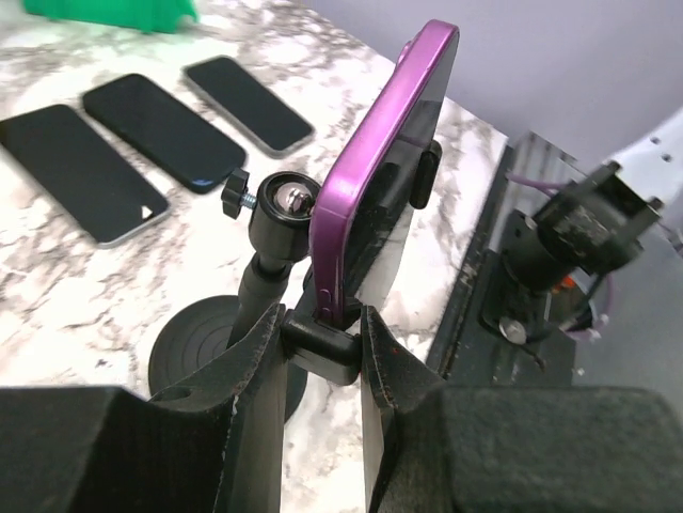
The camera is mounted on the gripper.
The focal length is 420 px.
distant one of the point at (x=132, y=220), the point at (x=177, y=128): point at (x=177, y=128)
the point at (x=506, y=59) depth (from camera) (millimeters): 615
true distance the point at (x=148, y=430) to the point at (x=506, y=59) (millimeters): 703
measured depth of the point at (x=148, y=430) (millimeters): 44
